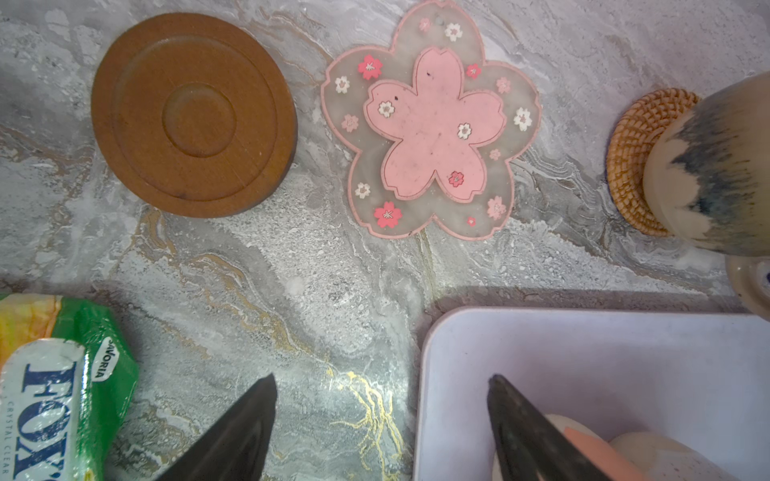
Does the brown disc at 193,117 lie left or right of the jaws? Easy: left.
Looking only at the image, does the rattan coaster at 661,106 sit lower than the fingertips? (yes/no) No.
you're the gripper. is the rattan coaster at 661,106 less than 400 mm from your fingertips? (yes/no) Yes.
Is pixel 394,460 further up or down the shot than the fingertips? In the shot, pixel 394,460 appears further down.
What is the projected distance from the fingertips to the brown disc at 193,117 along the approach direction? 4.4 in along the approach axis.
